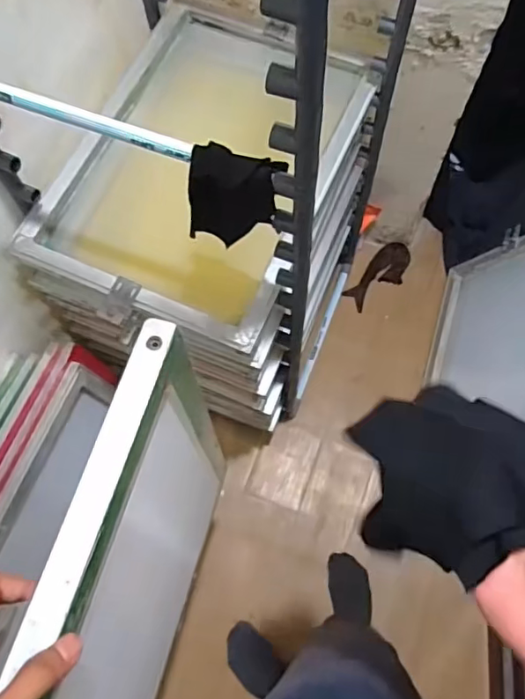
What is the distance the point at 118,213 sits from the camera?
41.35 inches

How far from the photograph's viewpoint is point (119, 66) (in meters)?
1.114

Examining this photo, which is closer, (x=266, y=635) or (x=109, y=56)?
(x=109, y=56)

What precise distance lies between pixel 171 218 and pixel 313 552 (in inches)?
34.95

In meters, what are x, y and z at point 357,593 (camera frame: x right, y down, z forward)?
(0.242, 0.624, 1.382)

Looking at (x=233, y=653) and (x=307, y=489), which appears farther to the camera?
(x=307, y=489)

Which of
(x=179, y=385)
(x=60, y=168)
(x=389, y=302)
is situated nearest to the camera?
(x=179, y=385)

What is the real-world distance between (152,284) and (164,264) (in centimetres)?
4.6

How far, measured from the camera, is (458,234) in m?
1.687

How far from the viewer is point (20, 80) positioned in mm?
885

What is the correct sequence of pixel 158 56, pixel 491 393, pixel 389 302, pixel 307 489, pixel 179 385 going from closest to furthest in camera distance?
pixel 179 385 < pixel 158 56 < pixel 491 393 < pixel 307 489 < pixel 389 302

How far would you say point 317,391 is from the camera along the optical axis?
1.581 metres

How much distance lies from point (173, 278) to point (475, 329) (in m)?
0.830

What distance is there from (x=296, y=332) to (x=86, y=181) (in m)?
0.482

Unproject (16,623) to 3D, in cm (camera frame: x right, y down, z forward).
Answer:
(-15.1, 16.8, 33.1)

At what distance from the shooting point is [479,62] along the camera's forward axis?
1.057m

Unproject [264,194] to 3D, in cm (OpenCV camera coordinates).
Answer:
(0.3, -19.2, 67.1)

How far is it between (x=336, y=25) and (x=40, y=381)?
93.5 centimetres

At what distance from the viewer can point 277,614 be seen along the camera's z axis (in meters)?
1.335

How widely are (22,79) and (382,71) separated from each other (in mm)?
641

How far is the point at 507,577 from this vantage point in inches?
14.79

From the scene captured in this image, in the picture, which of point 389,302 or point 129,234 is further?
point 389,302

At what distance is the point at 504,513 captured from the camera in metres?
0.368
